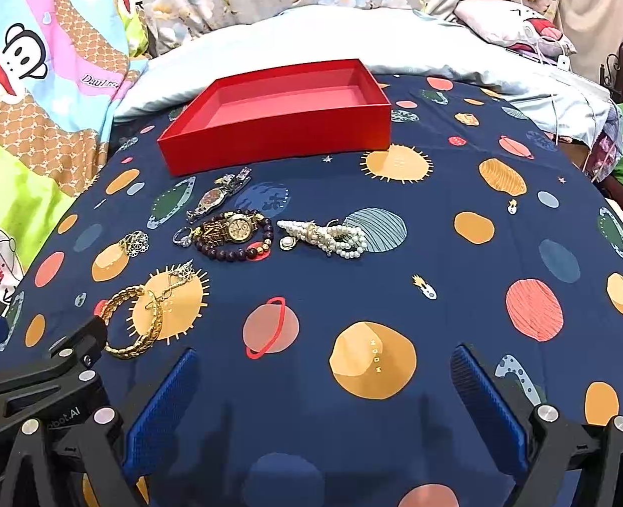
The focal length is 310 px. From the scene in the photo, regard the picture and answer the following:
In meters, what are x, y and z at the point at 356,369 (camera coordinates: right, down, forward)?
(0.024, 0.063, 0.160)

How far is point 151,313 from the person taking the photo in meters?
0.202

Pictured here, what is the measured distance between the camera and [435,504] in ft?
0.336

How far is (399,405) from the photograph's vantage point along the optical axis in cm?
14.1

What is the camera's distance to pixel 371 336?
17.2 cm

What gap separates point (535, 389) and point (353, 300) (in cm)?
12.7

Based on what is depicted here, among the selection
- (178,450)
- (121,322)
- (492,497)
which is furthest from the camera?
(121,322)

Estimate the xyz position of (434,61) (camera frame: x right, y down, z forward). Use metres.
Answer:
(0.227, -0.366, 0.470)

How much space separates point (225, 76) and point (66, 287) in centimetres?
45.2

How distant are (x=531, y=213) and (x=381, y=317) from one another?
174 mm

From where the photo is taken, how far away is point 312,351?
171 millimetres

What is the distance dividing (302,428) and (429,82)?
0.535 meters

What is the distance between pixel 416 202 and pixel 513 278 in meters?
0.102

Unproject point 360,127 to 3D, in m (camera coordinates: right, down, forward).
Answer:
(0.046, -0.123, 0.283)

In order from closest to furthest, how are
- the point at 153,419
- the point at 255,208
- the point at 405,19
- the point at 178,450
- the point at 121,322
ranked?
the point at 153,419 < the point at 178,450 < the point at 121,322 < the point at 255,208 < the point at 405,19

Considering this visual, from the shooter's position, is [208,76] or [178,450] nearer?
[178,450]

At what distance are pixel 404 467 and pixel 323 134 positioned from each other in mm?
280

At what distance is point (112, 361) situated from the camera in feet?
0.578

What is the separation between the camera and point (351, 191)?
0.265m

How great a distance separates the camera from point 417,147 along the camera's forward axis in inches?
11.92

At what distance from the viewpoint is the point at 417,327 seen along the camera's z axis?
17.1cm

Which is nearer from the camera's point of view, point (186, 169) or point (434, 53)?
point (186, 169)

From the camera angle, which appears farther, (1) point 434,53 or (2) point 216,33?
(2) point 216,33
